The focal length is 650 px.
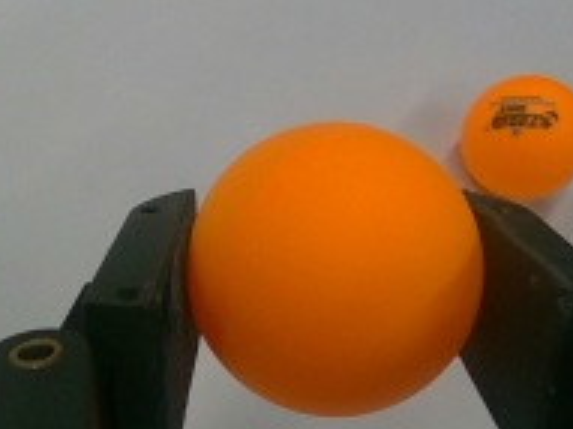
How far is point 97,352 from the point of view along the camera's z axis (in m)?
0.075

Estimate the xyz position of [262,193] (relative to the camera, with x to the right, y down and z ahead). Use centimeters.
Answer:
(-0.3, -0.3, 8.6)

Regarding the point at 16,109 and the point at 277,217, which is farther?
the point at 16,109

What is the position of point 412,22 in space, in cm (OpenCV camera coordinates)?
(5.0, -7.6, 26.3)

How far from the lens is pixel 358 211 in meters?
0.083

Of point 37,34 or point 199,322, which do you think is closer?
point 199,322

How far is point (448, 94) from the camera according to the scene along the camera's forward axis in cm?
24.7

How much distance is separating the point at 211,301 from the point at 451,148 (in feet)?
0.545

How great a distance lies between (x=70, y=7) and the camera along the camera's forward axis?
218mm

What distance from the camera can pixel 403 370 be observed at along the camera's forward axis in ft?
0.275

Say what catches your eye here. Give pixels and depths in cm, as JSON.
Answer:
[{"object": "ball", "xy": [337, 268], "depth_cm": 8.0}]

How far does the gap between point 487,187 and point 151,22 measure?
0.127 m

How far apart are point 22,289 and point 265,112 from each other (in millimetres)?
97

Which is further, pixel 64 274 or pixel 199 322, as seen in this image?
pixel 64 274

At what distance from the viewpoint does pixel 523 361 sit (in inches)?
3.24

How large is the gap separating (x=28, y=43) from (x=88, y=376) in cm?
16.7

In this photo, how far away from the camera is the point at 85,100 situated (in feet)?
0.659

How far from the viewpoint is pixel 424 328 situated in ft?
0.272
